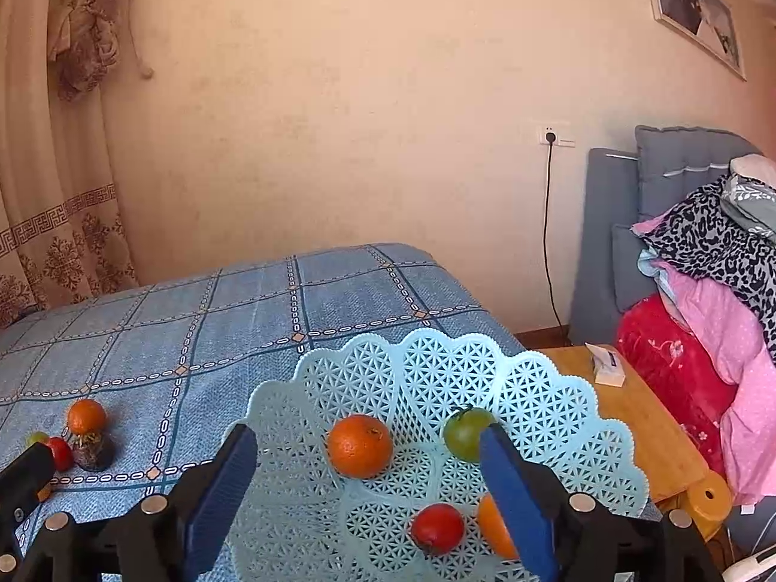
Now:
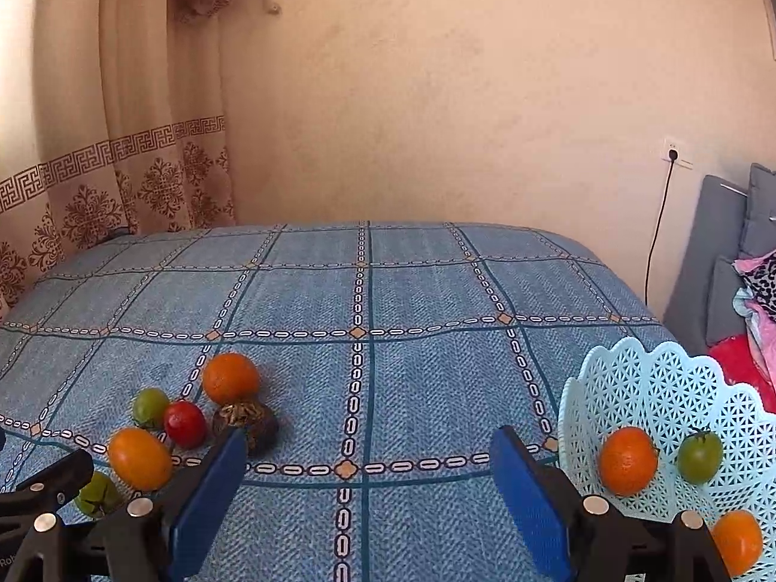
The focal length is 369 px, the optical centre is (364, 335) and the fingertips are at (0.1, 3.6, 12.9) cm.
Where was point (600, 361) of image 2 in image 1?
[324, 361]
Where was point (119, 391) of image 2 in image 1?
[23, 439]
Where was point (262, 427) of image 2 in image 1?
[100, 449]
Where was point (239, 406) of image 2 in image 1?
[84, 436]
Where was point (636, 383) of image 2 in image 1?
[386, 374]
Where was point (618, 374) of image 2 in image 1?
[359, 369]
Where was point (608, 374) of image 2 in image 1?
[342, 371]
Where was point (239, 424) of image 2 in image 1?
[83, 448]
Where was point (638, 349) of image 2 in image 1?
[380, 343]
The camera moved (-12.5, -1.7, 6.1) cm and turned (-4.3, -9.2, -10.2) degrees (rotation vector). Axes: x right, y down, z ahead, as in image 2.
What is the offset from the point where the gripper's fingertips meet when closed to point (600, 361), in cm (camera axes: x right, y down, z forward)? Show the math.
Match in image 1: (324, 361)
Lens distortion: too large to triangulate
Estimated depth ≈ 18.1 cm
Right of the camera ≈ 13.6 cm
Down from the camera ≈ 1.5 cm
From the fingertips = (right, down, depth) - fingertips = (13.6, 1.5, 18.1) - (0.1, 3.6, 12.9) = (13.5, -2.1, 5.2) cm
If I closed now, would that point be between the fingertips? no
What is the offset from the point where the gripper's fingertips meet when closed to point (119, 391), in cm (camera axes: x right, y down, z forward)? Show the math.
Match in image 1: (23, 439)
Lens distortion: too large to triangulate
Estimated depth ≈ 24.3 cm
Right of the camera ≈ -19.4 cm
Down from the camera ≈ 4.4 cm
From the fingertips = (right, down, depth) - fingertips = (-19.4, 4.4, 24.3) - (0.1, 3.6, 12.9) = (-19.5, 0.8, 11.4) cm
If I closed now, would that point be between the fingertips? no
